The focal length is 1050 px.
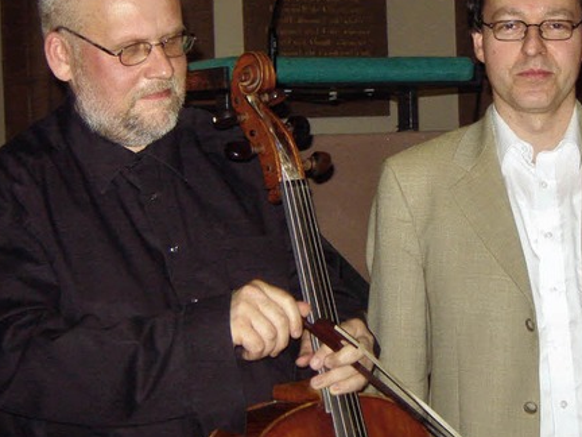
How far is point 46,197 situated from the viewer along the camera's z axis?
6.31 ft

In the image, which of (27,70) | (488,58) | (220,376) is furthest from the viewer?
(27,70)

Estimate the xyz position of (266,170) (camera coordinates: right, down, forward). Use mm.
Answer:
(-47, -91, 2009)

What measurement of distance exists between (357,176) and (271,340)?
4.37 feet

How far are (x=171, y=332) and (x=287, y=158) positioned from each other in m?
0.44

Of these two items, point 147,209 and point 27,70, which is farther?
point 27,70

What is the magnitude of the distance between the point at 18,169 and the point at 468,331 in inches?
35.2

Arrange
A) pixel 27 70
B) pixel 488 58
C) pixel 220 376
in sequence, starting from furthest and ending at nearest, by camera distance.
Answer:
1. pixel 27 70
2. pixel 488 58
3. pixel 220 376

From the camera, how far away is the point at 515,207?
2.07m

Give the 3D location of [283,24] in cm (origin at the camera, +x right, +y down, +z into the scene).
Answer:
(-4, -105, 572)

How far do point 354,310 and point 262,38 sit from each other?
3.77m

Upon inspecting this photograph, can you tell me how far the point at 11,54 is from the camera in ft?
16.1

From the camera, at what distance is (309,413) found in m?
1.85

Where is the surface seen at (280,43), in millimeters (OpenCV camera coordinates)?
(-54, -940, 5677)

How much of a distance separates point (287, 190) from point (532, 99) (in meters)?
0.51

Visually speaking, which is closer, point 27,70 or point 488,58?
point 488,58

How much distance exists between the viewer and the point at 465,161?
83.3 inches

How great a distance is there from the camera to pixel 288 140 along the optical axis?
2035 millimetres

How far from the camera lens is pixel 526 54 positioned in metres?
2.02

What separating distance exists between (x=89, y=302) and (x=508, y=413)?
0.80 m

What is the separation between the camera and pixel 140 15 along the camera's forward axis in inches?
77.1

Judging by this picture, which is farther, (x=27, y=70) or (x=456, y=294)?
(x=27, y=70)

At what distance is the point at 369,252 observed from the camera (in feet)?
7.40
